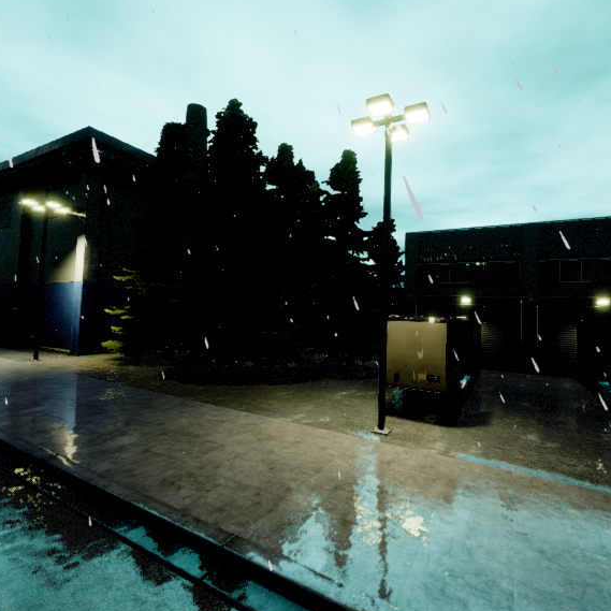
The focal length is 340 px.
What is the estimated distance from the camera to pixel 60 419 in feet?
35.4

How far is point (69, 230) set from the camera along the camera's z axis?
26927 mm

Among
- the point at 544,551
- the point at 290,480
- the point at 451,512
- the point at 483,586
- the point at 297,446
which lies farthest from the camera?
the point at 297,446

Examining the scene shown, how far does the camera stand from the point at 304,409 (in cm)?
1291

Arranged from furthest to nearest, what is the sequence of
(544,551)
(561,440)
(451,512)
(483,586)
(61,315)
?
(61,315) → (561,440) → (451,512) → (544,551) → (483,586)

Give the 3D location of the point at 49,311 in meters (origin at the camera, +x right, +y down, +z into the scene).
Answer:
(-19.95, 0.46, 27.93)

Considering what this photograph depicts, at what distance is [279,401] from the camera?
14.0 meters

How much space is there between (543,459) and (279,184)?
17.3m

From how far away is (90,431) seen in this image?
9837 mm

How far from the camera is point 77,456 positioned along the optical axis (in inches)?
322

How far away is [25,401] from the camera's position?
12.7 meters

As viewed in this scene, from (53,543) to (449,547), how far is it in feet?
20.1

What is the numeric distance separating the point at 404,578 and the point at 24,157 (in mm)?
38185

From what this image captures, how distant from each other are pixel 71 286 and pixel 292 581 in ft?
92.9

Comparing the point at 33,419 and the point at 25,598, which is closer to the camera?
the point at 25,598

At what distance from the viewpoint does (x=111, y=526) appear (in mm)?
5979

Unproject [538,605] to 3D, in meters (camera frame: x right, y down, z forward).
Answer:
(2.87, 3.66, 4.18)

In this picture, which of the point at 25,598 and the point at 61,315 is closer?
the point at 25,598

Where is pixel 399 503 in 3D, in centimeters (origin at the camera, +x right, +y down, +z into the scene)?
(178, 366, 641)

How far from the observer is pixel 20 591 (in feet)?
15.6

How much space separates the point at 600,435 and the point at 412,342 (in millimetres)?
6549

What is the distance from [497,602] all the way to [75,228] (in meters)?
31.1

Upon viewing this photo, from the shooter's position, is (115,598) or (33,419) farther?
(33,419)
